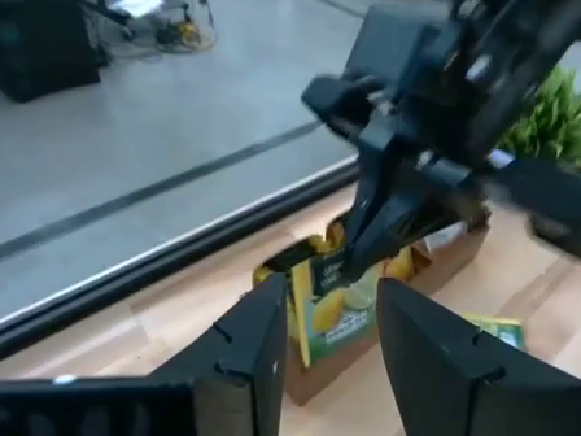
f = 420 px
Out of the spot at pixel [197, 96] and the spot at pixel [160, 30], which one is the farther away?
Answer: spot at pixel [160, 30]
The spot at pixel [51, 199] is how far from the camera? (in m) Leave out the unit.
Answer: 1.7
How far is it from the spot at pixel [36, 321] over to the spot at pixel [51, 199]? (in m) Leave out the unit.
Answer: 1.6
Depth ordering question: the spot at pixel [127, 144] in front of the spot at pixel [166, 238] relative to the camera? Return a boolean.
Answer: false
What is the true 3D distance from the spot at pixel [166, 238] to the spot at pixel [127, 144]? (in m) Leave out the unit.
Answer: 0.7
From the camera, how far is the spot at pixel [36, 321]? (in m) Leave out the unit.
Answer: 0.3
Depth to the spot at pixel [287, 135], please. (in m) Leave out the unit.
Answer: 2.1
